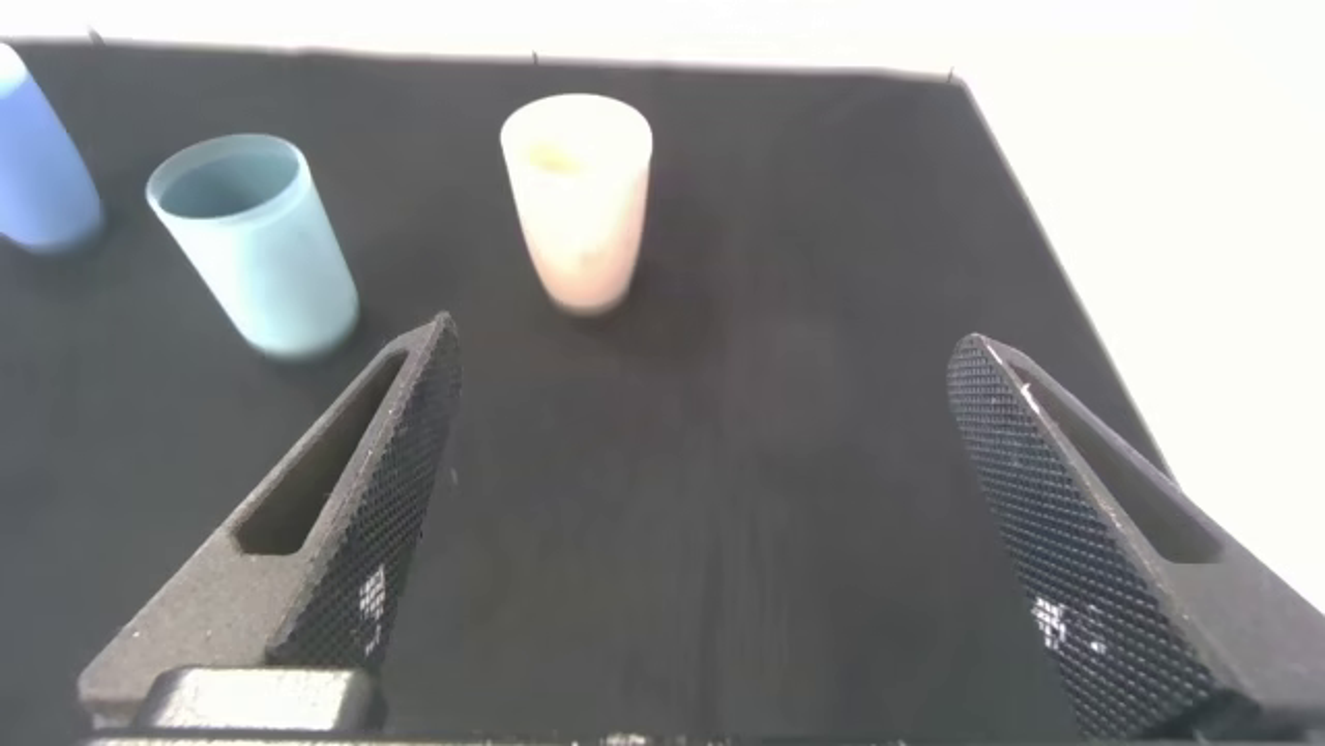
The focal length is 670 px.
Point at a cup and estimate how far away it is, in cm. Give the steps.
Position in the image: (232, 193)
Opposite edges: (207, 283), (319, 205)
Span in the image = sqrt((319 - 207)^2 + (283 - 205)^2) = 136 px
Real span ≈ 6.6 cm
Distance = focal length * real span / span in the image = 670 * 6.6 / 136 = 32.5 cm
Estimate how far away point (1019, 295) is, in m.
0.449
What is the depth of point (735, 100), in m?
0.592
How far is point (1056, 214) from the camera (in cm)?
50.5
